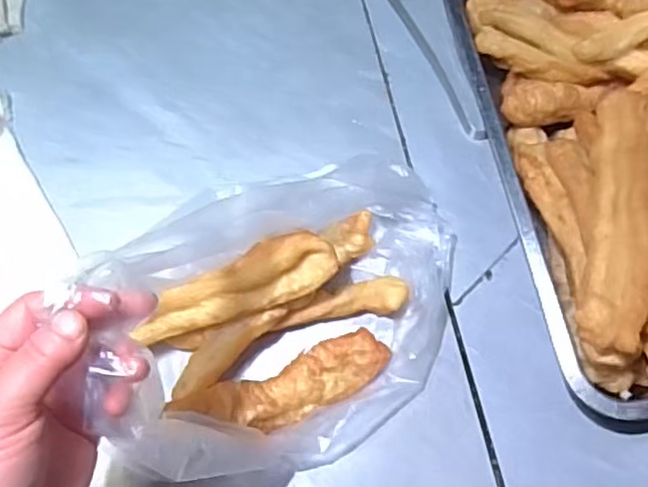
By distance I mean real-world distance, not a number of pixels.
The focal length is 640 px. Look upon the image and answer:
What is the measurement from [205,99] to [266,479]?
0.36 metres

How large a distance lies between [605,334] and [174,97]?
1.471ft

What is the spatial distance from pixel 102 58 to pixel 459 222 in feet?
1.30

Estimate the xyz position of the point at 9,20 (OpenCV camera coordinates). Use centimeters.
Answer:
(-32.6, -23.1, 66.8)

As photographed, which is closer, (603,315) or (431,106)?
(603,315)

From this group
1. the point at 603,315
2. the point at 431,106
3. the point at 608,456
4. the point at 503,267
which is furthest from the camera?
the point at 431,106

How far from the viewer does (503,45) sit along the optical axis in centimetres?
57.2

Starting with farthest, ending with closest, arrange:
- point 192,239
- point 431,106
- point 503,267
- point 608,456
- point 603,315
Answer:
point 431,106 → point 503,267 → point 608,456 → point 603,315 → point 192,239

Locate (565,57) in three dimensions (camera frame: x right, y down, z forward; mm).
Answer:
(206, -159, 550)

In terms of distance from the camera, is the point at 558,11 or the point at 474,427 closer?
the point at 474,427

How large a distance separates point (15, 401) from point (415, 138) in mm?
435

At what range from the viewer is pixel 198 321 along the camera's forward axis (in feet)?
1.68

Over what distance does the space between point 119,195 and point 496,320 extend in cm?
36.2

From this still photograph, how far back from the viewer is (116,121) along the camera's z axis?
2.079ft

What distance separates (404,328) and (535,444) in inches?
5.42

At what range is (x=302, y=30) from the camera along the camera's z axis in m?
0.67

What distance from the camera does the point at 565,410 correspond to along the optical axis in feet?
1.71

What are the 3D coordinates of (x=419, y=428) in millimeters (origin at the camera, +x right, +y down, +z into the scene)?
(77, 150, 522)

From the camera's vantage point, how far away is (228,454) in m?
0.42

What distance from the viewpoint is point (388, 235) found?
1.859 ft

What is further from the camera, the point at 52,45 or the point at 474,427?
the point at 52,45

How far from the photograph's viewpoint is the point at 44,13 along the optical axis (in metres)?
0.68

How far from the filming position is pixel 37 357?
11.36 inches
